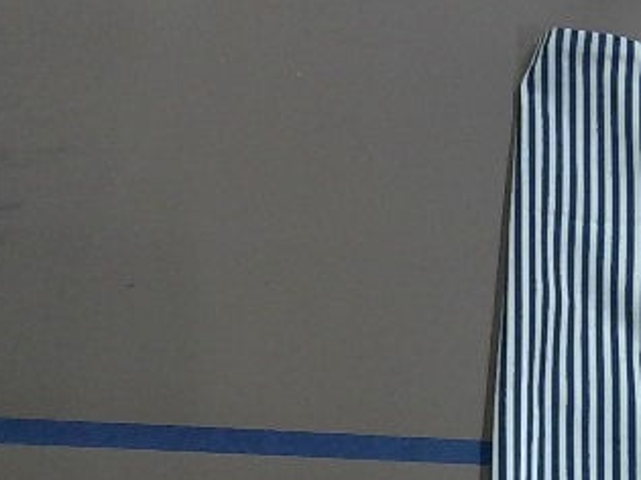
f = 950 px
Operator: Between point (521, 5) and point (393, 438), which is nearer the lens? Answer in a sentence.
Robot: Point (393, 438) is closest.
